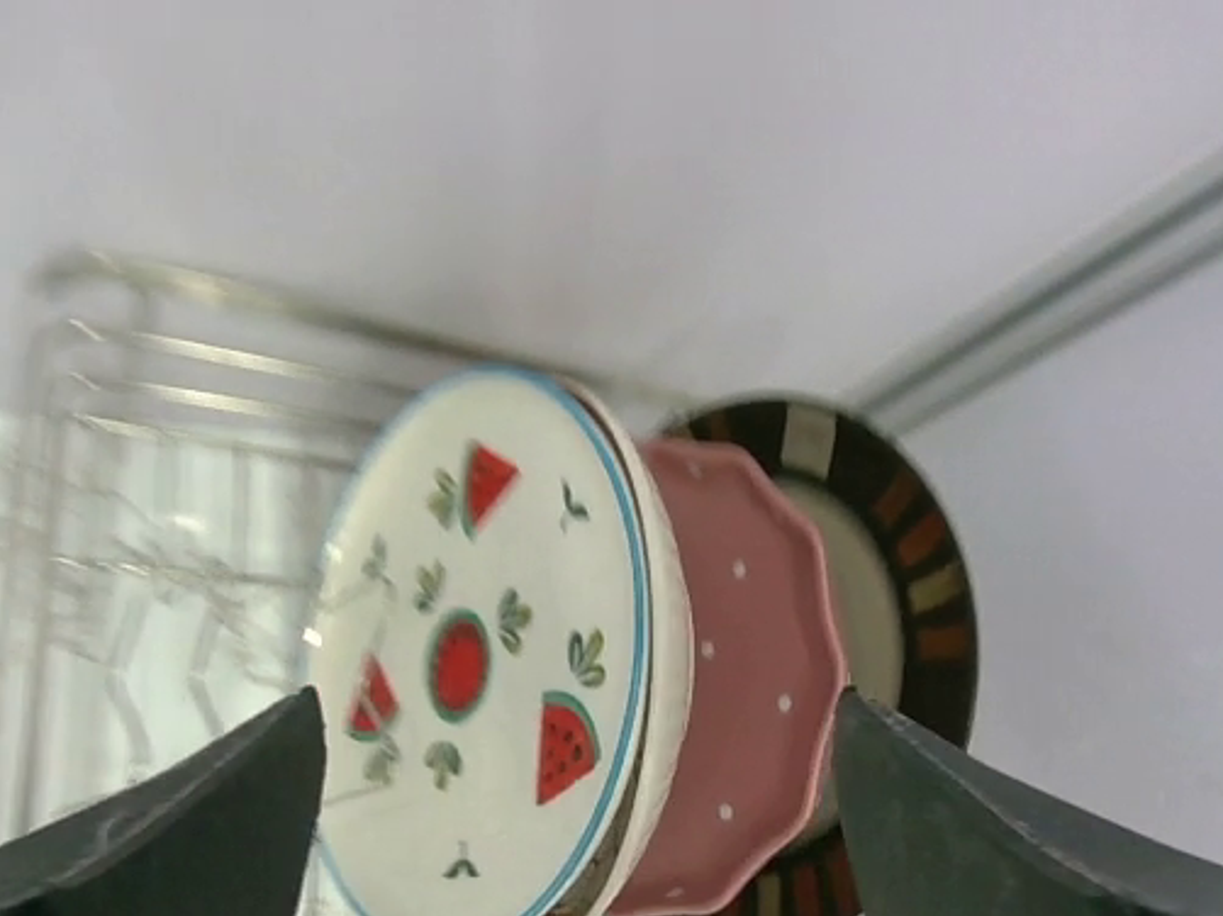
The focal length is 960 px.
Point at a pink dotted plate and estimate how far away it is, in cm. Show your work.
Location: (771, 656)
Edge pixels: (716, 910), (752, 459)
Size in pixels = sqrt((752 - 716)**2 + (910 - 459)**2) = 452 px
True size ~ 16.7 cm
Depth = focal length * true size / size in pixels = 960 * 16.7 / 452 = 35.5 cm
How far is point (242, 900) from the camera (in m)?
0.112
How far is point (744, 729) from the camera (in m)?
0.353
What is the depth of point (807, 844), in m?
0.353
